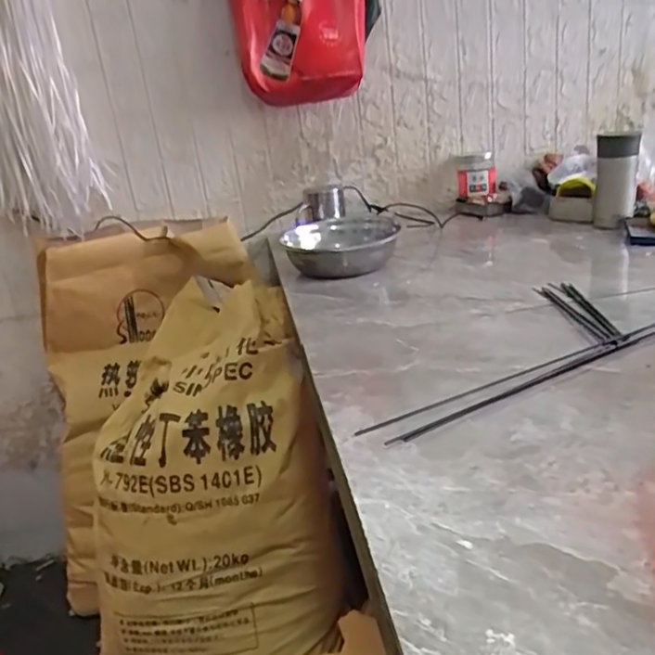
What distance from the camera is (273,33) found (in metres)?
1.453

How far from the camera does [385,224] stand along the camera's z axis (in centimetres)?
125.3

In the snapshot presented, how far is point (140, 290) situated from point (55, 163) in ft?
1.166

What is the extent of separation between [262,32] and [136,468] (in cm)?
103.2

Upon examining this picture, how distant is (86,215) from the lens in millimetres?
1487

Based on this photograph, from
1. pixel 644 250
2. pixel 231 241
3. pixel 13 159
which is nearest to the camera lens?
pixel 644 250

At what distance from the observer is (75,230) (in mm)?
1441

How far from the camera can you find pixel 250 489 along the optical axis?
42.32 inches

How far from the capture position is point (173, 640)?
3.627 feet

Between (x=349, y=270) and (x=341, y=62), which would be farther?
(x=341, y=62)

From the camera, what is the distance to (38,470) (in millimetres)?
1664

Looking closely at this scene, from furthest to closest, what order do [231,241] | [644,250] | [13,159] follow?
[231,241] > [13,159] > [644,250]

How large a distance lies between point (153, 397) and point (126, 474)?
170mm

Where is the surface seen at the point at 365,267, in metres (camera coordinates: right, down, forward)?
(0.067, -0.107, 1.103)

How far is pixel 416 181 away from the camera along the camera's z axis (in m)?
1.745

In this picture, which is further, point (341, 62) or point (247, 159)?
point (247, 159)

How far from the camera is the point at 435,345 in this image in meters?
0.755

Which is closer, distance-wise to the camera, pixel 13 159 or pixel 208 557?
pixel 208 557

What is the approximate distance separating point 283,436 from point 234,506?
147 millimetres

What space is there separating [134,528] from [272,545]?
24.5 centimetres

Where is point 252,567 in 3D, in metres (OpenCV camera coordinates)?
(-0.133, 0.428, 1.098)

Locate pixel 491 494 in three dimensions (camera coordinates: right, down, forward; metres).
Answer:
(0.122, 0.124, 0.459)

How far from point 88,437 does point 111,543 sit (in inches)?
15.33
